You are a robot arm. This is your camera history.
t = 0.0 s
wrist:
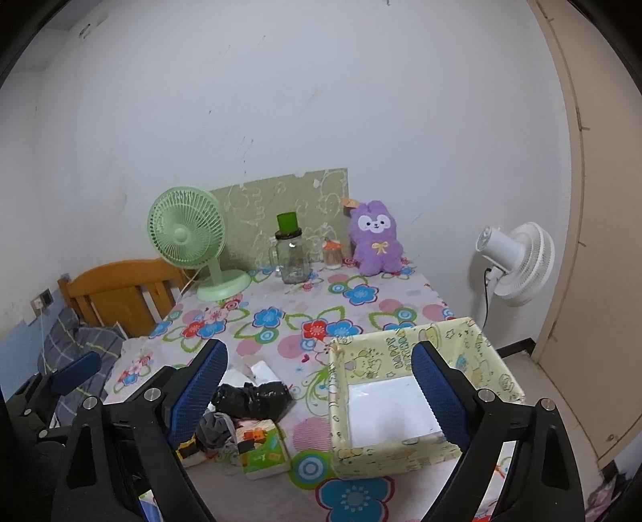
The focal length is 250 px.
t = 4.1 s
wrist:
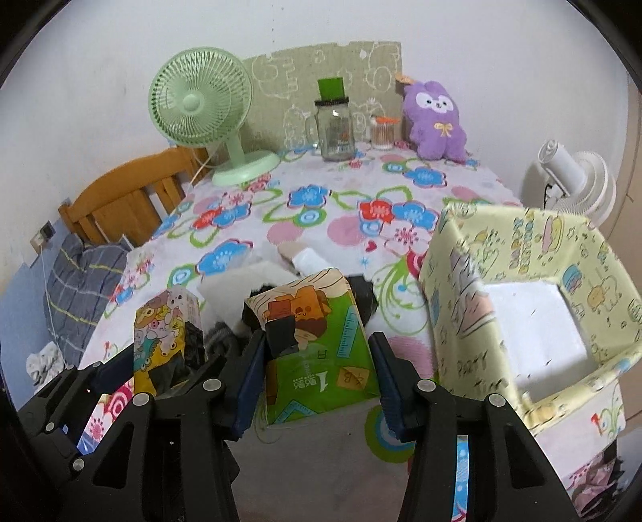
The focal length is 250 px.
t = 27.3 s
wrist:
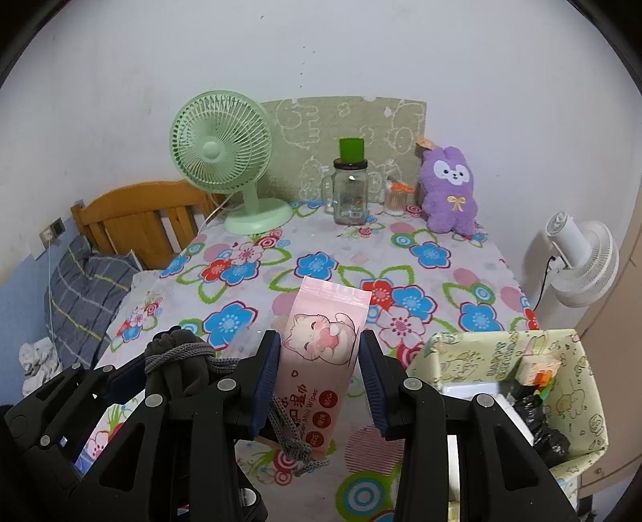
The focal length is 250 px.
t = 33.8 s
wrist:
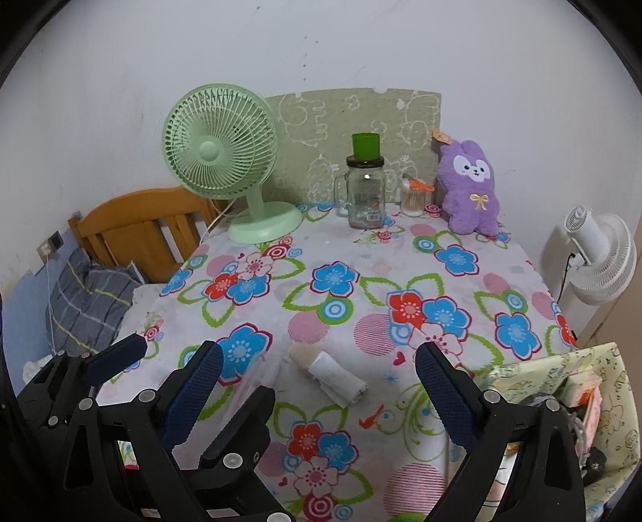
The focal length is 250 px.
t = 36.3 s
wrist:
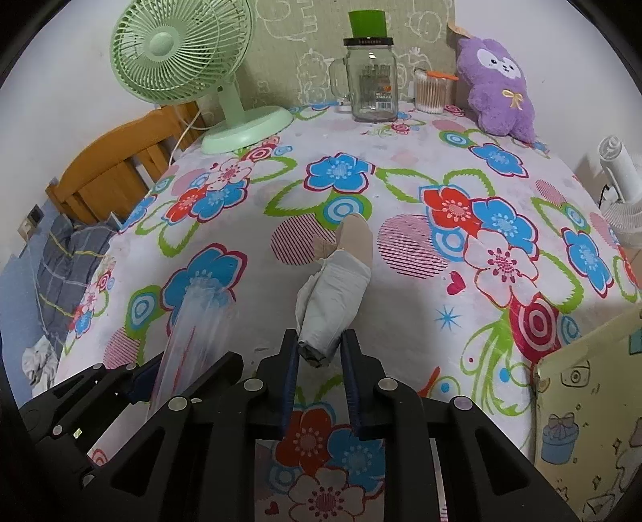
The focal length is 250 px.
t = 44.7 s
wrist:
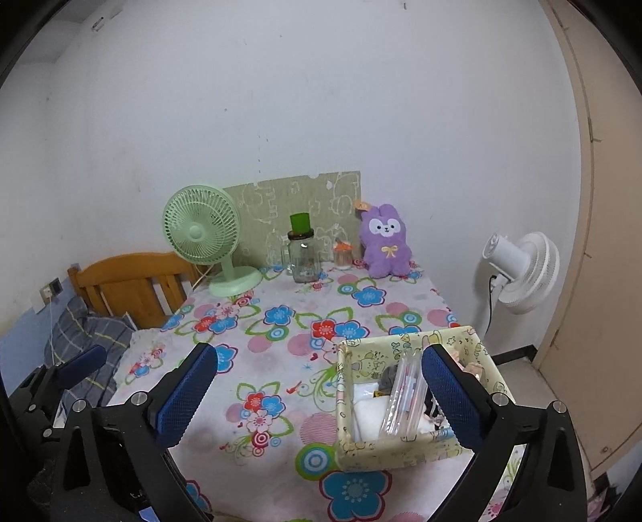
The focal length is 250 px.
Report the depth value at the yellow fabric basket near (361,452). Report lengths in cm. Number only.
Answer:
17.7
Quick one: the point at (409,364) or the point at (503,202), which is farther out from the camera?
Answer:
point at (503,202)
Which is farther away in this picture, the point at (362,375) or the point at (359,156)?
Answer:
point at (359,156)
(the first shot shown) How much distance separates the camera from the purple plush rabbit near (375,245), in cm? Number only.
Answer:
63.2
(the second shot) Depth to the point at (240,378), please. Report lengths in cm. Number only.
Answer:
8.0
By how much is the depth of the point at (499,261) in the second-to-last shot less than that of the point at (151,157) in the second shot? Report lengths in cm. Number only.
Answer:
41.8
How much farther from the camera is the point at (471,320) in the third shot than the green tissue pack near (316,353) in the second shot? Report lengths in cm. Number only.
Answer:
20.1
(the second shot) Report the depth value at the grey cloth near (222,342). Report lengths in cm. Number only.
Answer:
18.3
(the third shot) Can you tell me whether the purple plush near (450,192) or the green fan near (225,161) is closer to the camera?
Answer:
green fan
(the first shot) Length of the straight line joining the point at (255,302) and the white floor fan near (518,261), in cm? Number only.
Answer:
78.0
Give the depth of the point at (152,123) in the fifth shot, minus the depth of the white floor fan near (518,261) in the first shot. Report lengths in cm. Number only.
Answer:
-17.4
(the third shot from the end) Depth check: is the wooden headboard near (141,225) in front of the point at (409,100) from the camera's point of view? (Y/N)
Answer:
N.
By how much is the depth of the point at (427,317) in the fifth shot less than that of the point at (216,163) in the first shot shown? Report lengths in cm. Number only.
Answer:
51.2
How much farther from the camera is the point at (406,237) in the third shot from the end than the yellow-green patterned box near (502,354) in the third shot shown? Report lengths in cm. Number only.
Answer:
26.4
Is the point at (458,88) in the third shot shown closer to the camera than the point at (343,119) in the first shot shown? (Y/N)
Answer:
Y.
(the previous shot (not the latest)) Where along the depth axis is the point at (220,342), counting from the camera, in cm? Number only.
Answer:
13.1
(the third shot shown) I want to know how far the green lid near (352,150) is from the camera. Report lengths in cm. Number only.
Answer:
44.0
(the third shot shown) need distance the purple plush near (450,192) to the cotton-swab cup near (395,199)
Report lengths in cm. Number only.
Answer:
13.0
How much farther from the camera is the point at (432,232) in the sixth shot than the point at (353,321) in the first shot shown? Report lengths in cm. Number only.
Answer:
27.2
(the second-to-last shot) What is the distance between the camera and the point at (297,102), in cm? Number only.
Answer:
41.8
